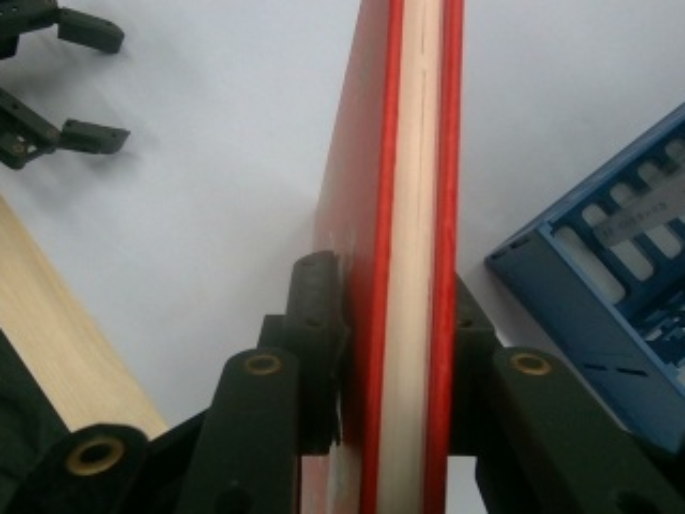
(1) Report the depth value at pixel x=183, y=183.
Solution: 32.1 centimeters
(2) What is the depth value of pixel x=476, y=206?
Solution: 31.3 centimeters
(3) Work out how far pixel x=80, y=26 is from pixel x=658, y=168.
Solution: 39.9 centimeters
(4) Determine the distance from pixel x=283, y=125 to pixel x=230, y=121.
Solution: 3.9 centimeters
